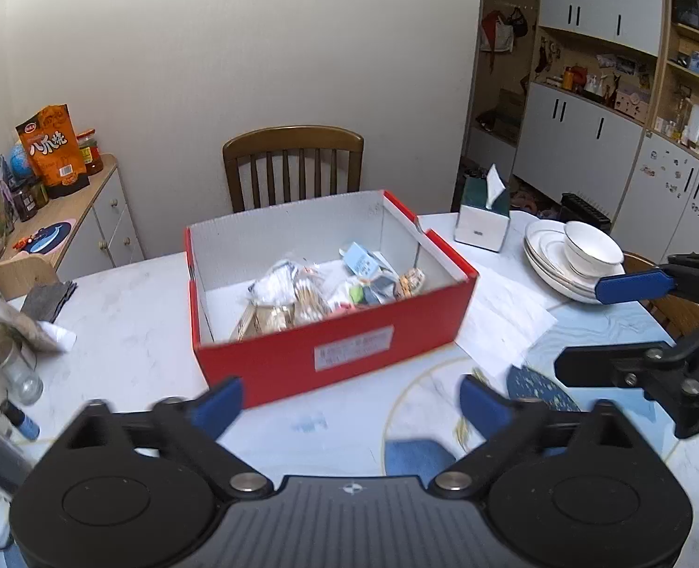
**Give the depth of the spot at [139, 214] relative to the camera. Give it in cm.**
103.8cm

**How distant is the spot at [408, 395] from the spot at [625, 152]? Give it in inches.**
84.7in

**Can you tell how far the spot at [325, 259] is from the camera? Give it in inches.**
20.3in

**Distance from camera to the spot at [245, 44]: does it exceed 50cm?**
yes

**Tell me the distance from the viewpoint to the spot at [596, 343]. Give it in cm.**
41.1cm

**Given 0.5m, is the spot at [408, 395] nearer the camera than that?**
yes

